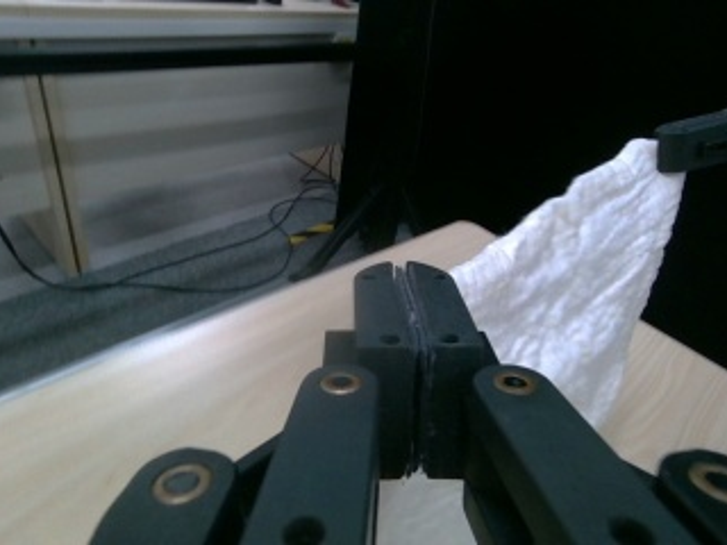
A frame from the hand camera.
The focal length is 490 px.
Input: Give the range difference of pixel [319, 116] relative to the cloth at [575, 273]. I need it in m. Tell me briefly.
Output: It's 1.58 m deeper.
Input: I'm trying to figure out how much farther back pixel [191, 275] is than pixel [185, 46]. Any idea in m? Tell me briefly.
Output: Around 0.29 m, I think.
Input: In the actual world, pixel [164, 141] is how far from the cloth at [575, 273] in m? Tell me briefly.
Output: roughly 1.42 m
